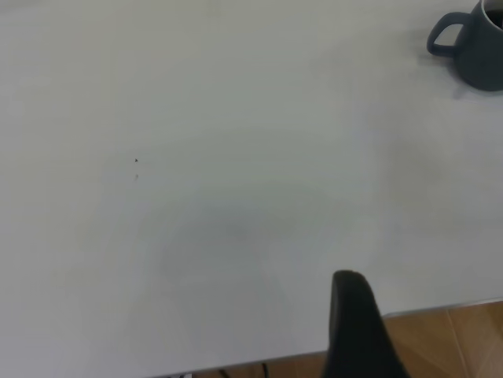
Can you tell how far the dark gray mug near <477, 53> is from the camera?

518 mm.

